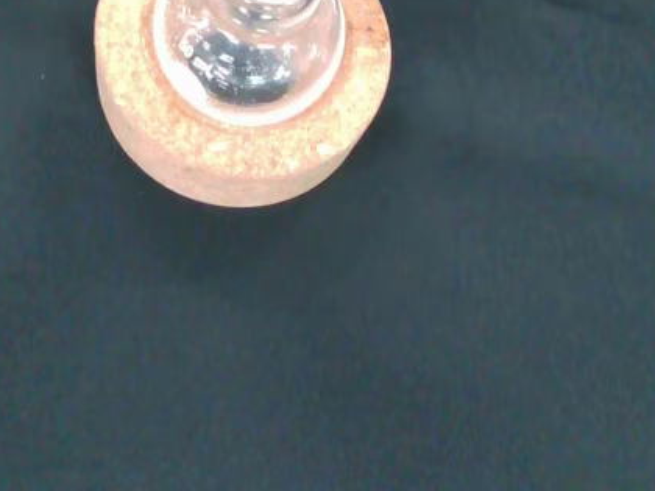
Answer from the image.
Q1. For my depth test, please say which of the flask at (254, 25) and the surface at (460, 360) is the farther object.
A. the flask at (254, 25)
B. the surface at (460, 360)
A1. B

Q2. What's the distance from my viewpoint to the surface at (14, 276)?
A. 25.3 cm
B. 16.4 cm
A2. A

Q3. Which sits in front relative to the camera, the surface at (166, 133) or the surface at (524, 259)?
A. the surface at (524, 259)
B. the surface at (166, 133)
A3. B

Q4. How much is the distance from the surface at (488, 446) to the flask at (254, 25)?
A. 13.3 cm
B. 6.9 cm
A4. A

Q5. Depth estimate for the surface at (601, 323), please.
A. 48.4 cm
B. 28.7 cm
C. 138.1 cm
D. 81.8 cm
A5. B

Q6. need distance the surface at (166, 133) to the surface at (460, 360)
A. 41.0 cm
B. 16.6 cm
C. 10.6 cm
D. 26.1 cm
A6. C

